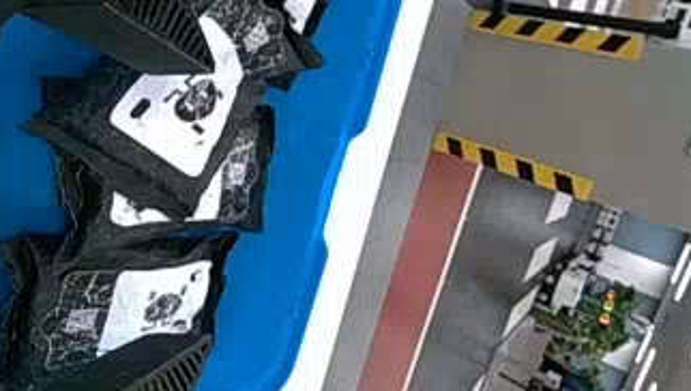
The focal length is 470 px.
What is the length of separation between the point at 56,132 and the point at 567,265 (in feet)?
34.70

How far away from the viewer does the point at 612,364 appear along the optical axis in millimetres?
11039

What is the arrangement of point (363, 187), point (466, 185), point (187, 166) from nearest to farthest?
point (187, 166), point (363, 187), point (466, 185)

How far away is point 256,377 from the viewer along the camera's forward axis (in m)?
0.34

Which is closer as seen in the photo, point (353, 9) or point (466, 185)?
point (353, 9)

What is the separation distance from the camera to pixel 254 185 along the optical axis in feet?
1.07

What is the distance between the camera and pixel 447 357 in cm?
431.9

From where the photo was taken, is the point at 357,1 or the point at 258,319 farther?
the point at 258,319

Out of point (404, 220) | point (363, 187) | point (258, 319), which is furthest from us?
point (404, 220)

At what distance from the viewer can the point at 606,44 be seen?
6.383 feet

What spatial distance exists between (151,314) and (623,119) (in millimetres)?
2121

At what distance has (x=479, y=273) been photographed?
4.30m

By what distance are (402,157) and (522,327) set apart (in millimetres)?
6630

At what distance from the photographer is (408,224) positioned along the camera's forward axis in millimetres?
2598

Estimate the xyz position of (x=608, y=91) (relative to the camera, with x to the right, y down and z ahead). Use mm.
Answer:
(1144, -455, 1938)

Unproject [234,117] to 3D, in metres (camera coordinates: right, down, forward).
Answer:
(-0.061, -0.044, 0.265)

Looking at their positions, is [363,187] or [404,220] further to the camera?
[404,220]

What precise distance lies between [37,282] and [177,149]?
9.2 centimetres

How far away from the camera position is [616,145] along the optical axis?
1.92 meters

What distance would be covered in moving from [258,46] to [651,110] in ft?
6.86

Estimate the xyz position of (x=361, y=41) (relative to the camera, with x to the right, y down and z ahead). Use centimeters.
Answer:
(1.1, -10.1, 30.8)

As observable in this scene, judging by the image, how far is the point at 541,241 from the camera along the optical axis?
6.73 metres

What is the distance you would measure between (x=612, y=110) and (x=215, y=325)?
206.7 centimetres
